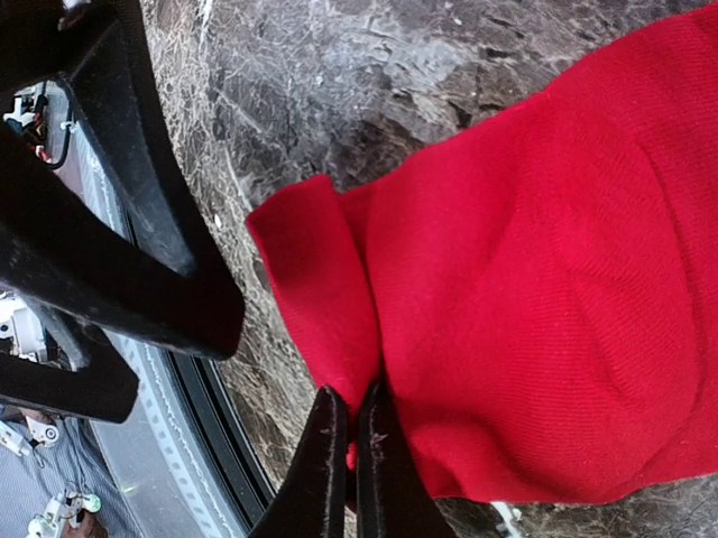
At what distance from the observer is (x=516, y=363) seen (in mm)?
63

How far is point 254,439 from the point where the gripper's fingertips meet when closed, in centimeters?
8.0

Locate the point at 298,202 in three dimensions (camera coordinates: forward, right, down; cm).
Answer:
(7.7, -1.0, -1.4)

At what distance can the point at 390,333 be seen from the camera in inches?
3.10

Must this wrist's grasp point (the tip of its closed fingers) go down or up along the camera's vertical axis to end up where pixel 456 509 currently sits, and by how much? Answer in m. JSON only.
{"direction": "down", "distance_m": 0.031}

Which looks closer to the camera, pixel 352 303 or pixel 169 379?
pixel 352 303

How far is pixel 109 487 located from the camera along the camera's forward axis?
2.202 ft

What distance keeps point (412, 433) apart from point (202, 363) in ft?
0.365

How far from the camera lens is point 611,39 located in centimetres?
4.8

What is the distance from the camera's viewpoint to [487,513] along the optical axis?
7.7 cm

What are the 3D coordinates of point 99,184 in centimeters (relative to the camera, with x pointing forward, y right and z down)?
(22.6, -17.4, -6.0)

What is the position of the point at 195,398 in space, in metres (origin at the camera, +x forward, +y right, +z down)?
(0.169, -0.073, 0.062)

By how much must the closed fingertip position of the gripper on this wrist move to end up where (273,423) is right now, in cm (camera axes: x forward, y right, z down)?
(4.7, -2.8, 2.5)

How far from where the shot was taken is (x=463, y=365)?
71 mm

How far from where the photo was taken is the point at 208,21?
0.123 metres

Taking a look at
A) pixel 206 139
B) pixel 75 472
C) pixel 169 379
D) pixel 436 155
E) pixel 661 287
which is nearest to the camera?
pixel 661 287

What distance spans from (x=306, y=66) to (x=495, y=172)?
2.44 inches

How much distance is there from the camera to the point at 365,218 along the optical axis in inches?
3.16

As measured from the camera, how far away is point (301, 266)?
0.259ft

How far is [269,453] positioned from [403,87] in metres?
0.131

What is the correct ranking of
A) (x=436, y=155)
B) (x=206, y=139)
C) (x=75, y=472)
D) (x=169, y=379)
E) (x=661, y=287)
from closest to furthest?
(x=661, y=287), (x=436, y=155), (x=206, y=139), (x=169, y=379), (x=75, y=472)

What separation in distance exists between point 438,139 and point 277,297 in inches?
1.87

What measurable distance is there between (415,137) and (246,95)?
0.065 meters

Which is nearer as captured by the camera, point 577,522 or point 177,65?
point 577,522

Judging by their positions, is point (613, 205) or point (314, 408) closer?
point (613, 205)

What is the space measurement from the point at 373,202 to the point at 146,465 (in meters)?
0.311

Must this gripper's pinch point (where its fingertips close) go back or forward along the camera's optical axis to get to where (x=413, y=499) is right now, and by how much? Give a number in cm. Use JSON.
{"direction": "back", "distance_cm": 3.5}
